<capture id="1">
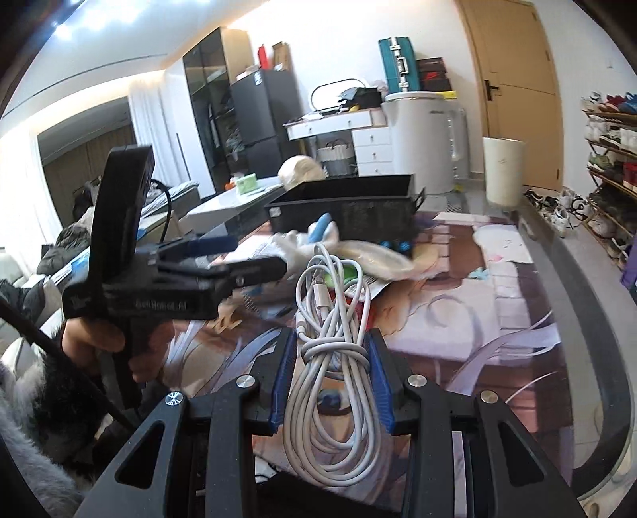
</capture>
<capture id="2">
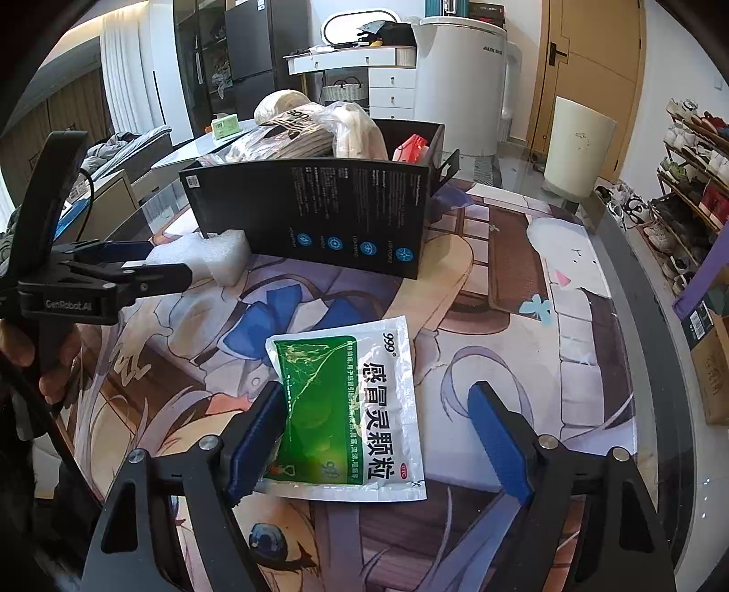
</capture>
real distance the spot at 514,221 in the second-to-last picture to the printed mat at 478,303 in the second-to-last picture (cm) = 24
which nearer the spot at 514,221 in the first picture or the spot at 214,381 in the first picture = spot at 214,381 in the first picture
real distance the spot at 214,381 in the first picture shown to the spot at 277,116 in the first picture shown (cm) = 259
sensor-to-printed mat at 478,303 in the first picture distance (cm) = 19
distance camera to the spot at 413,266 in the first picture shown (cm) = 23
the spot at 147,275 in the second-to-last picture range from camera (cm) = 11
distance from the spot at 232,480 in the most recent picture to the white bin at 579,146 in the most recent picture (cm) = 40
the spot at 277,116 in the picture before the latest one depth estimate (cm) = 206
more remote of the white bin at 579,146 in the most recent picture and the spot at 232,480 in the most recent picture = white bin at 579,146 in the most recent picture
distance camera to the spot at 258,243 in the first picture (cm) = 39
